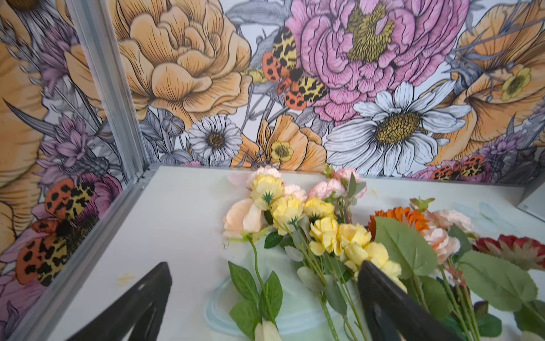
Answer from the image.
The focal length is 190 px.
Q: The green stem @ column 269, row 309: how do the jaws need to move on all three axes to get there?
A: The arm brings its fingertips to the green stem @ column 269, row 309 by translating the gripper 0.4 centimetres to the right, 16.8 centimetres down and 7.3 centimetres forward.
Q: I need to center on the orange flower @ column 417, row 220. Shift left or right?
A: Horizontally, the orange flower @ column 417, row 220 is offset from the gripper to the right.
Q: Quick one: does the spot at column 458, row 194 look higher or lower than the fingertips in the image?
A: In the image, the spot at column 458, row 194 appears higher than the fingertips.
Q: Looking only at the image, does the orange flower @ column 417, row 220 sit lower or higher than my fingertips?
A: In the image, the orange flower @ column 417, row 220 appears higher than the fingertips.
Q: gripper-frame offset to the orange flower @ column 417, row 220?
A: In the end effector's own frame, reaching the orange flower @ column 417, row 220 takes a move of 24.1 centimetres to the right, 12.4 centimetres down and 17.2 centimetres forward.
